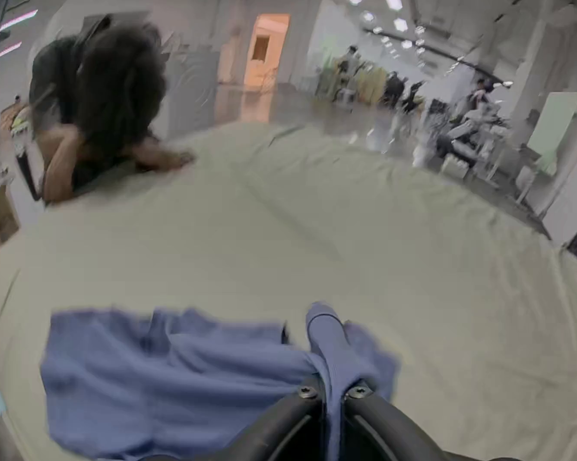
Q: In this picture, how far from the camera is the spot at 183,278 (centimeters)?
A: Close to 30.7 centimeters.
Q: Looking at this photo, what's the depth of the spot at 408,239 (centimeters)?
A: Maybe 44.1 centimeters.
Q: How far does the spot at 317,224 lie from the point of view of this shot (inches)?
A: 17.2 inches.
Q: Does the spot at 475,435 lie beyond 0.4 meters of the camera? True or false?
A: false
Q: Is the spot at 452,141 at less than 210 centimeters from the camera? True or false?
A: false
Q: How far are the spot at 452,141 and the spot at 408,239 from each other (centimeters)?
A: Estimated: 366.4 centimeters.
